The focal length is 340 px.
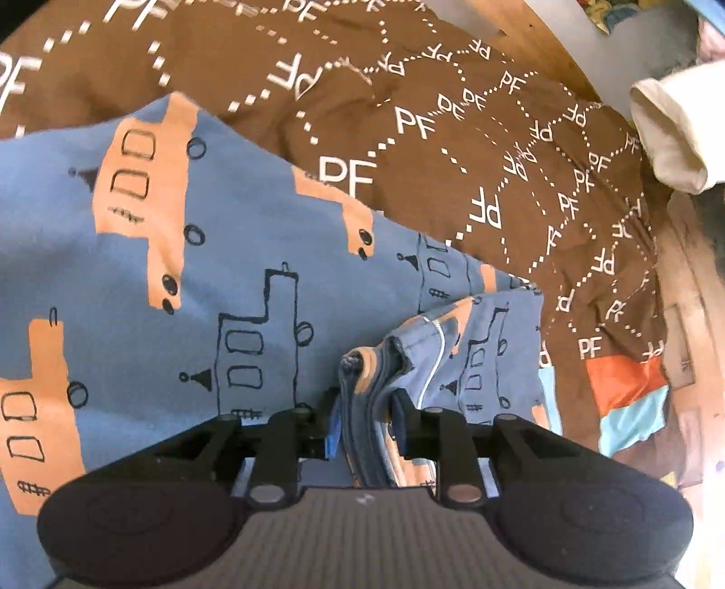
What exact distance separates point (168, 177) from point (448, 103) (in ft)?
0.777

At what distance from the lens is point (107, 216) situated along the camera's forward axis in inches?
3.77

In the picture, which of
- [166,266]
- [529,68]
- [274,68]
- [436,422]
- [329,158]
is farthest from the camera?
[529,68]

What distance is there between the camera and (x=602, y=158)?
0.323 meters

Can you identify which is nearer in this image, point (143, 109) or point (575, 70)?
point (143, 109)

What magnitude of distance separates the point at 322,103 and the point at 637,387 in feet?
1.419

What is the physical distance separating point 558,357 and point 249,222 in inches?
11.50

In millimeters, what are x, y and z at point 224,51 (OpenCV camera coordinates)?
(-71, -128, 118)

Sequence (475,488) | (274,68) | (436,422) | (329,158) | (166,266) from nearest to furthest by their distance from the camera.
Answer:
(475,488) < (436,422) < (166,266) < (274,68) < (329,158)

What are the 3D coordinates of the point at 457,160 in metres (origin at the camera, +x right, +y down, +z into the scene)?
(0.062, -0.106, 0.214)

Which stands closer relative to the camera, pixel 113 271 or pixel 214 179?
pixel 113 271

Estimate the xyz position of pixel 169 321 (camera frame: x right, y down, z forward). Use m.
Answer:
(-0.081, 0.004, 0.120)

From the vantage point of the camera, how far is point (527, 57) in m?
0.316

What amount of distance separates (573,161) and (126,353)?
0.449 m

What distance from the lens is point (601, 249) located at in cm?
29.7

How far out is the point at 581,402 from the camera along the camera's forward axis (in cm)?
29.3

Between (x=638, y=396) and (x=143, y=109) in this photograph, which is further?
(x=638, y=396)

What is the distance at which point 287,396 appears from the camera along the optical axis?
14.7cm

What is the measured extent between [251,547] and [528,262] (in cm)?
27.2

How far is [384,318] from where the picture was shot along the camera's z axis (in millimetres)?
171

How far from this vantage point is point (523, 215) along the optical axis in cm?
24.6

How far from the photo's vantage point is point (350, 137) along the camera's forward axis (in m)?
0.183

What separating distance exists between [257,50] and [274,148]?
59mm
